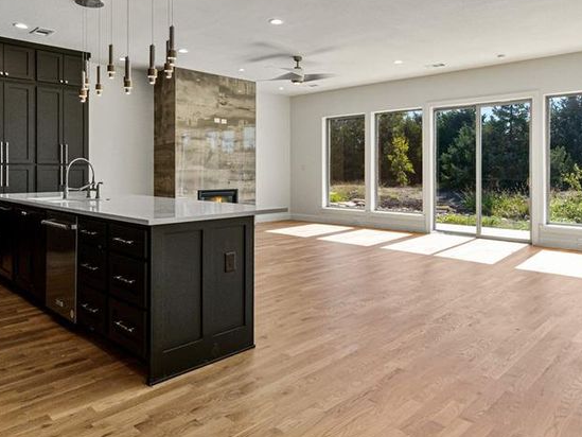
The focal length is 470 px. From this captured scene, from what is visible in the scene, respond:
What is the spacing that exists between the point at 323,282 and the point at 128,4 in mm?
3555

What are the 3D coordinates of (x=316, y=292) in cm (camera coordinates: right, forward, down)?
(26, 473, 72)

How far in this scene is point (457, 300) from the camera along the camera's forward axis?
444 centimetres

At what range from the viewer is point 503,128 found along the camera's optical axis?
308 inches

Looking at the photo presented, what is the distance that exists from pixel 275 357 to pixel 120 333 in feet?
3.25

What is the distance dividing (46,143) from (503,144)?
7186 mm

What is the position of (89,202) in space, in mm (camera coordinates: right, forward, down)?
(-1676, 3913, -145)

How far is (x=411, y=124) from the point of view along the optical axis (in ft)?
29.9

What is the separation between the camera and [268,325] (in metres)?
3.75

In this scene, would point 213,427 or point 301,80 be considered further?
point 301,80

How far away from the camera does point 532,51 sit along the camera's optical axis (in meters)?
6.68

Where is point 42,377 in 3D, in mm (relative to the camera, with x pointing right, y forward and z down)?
(-1453, 2835, 921)

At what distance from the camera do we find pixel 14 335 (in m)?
3.50

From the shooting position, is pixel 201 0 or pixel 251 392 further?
pixel 201 0

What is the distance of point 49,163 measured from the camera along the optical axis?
669 cm

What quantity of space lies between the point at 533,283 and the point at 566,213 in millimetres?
2864

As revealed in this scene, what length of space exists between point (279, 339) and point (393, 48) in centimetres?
475

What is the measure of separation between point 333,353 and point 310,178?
7.85m

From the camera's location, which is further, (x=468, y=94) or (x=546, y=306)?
(x=468, y=94)

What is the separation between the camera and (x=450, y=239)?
8.15 metres

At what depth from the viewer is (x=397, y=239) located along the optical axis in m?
8.23

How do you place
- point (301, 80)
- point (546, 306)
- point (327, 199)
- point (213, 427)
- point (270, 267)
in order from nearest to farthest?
point (213, 427) → point (546, 306) → point (270, 267) → point (301, 80) → point (327, 199)

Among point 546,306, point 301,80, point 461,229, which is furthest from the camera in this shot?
point 461,229
